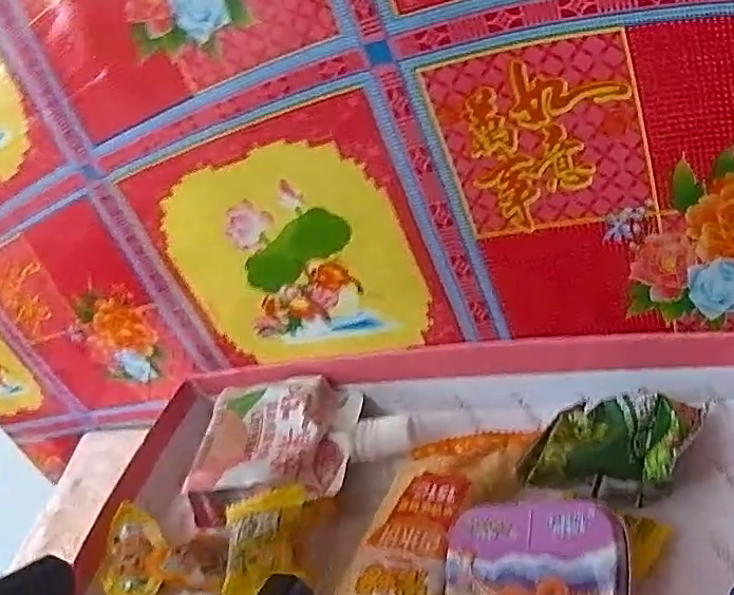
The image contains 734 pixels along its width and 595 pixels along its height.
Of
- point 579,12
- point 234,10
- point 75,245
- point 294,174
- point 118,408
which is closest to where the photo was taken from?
point 579,12

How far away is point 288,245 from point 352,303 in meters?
0.036

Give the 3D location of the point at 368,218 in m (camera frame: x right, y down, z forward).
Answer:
(0.000, -0.029, 0.237)

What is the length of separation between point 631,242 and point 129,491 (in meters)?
0.246

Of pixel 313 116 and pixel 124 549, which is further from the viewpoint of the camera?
pixel 124 549

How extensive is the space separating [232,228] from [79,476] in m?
0.212

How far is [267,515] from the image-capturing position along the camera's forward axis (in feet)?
0.703

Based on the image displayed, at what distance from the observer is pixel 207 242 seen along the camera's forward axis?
0.890ft

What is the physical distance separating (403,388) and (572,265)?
0.097m

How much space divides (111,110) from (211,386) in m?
0.151

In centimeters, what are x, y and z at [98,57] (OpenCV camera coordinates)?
(-10.9, -9.6, 22.8)

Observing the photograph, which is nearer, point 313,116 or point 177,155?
point 313,116

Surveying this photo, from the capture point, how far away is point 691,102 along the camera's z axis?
0.168 metres

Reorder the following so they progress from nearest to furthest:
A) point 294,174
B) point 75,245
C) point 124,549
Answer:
point 294,174 → point 124,549 → point 75,245

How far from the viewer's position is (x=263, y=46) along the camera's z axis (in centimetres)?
20.6

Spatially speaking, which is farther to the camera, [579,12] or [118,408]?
[118,408]

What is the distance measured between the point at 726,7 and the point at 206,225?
20.6 centimetres

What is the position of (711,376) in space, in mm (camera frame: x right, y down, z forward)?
(125, 26, 211)

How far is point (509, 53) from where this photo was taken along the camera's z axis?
7.14 inches

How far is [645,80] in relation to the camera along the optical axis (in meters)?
0.170

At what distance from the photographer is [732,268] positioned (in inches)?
7.65

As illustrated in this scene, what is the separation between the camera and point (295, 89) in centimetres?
21.3

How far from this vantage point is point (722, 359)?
0.206 meters
